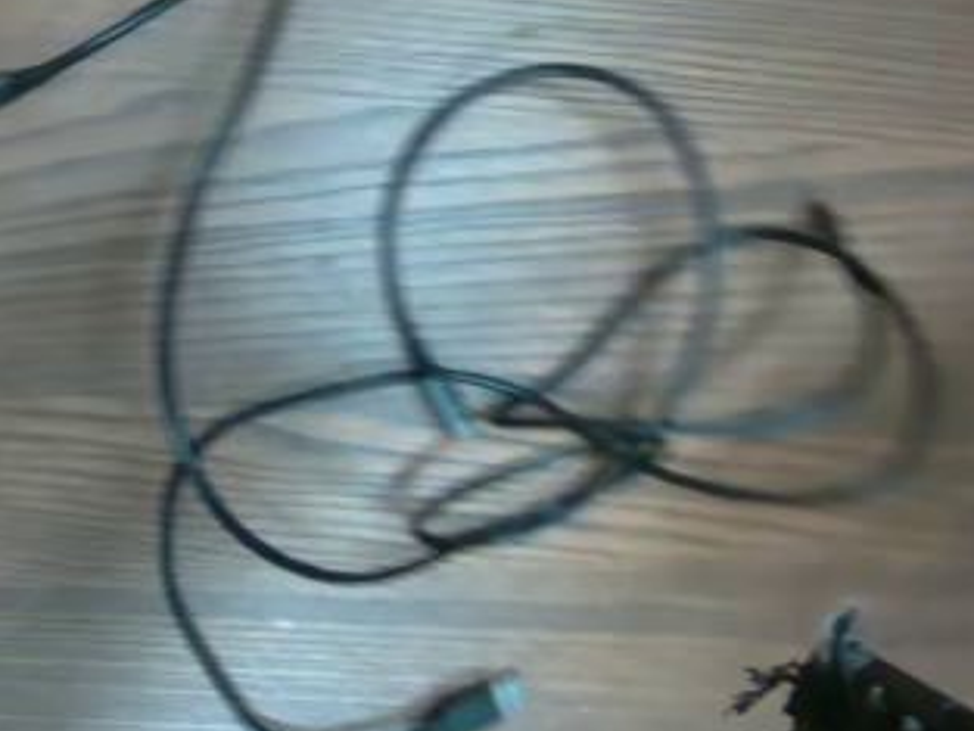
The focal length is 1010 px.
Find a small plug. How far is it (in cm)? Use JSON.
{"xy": [474, 704], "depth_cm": 40.1}
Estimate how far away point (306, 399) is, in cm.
39.2
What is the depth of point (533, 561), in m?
0.407
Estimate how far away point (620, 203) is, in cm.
40.1
